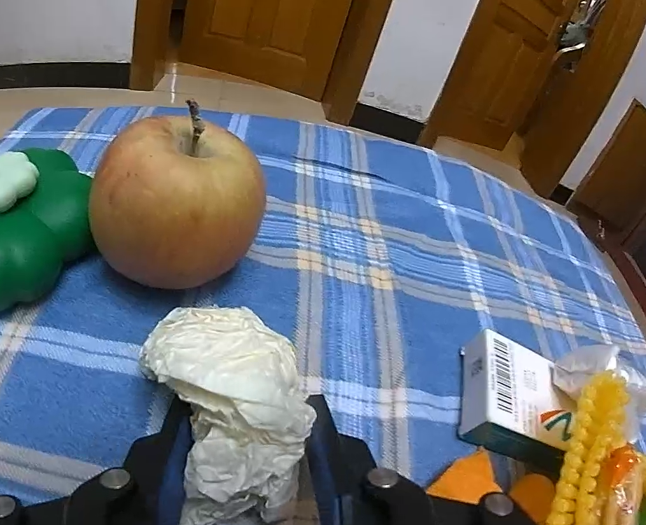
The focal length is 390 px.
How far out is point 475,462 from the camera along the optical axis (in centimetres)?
13.3

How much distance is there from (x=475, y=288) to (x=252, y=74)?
6.221ft

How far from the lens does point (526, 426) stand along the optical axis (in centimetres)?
13.8

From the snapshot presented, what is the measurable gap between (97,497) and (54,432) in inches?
2.16

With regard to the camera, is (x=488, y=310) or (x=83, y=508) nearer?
(x=83, y=508)

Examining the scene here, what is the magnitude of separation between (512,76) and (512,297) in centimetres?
228.9

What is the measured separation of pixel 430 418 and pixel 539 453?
0.06 m

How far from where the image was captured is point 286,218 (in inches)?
8.04

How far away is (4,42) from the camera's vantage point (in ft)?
3.64

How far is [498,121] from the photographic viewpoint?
2.17m

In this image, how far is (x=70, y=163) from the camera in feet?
0.51

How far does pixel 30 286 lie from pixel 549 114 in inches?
104.29

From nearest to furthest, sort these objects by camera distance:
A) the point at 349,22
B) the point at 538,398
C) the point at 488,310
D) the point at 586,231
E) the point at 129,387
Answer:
the point at 129,387
the point at 538,398
the point at 488,310
the point at 349,22
the point at 586,231

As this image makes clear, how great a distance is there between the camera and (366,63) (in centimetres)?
152.7

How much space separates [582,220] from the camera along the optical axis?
2.09m

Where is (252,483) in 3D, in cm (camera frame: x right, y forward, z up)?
(-1.7, 8.9, -5.7)

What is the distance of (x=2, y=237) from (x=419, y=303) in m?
0.19

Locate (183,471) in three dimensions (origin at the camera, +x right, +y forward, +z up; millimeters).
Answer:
(-34, 85, -53)

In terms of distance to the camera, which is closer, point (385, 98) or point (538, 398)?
point (538, 398)

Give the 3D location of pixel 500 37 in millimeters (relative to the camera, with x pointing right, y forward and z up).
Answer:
(997, 1697, 1207)

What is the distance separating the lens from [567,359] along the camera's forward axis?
0.16 meters

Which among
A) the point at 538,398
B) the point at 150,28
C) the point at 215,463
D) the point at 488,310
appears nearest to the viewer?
the point at 215,463
